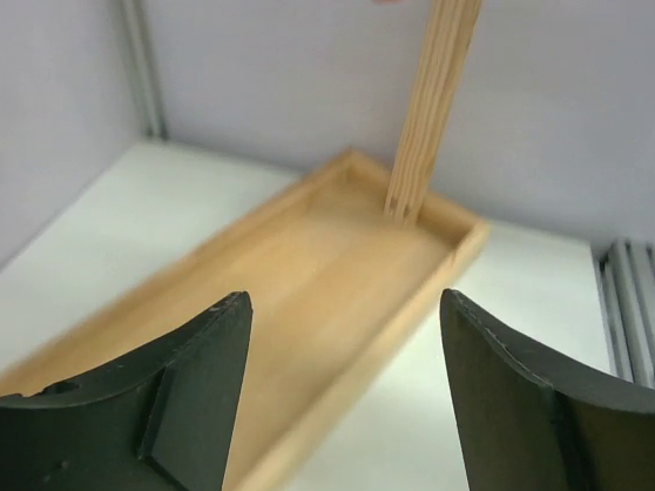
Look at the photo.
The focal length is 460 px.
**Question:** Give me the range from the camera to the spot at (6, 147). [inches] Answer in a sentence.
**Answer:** Looking through the camera, the spot at (6, 147) is about 20.0 in away.

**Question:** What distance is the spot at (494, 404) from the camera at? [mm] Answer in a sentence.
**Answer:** The spot at (494, 404) lies at roughly 94 mm from the camera.

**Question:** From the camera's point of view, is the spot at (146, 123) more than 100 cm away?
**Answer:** No

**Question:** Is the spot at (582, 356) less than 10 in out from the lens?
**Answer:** No

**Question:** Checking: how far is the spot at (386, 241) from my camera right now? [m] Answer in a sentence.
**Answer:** Measured from the camera, the spot at (386, 241) is 0.605 m away.

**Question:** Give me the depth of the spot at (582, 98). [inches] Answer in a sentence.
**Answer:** The estimated depth of the spot at (582, 98) from the camera is 20.6 in.

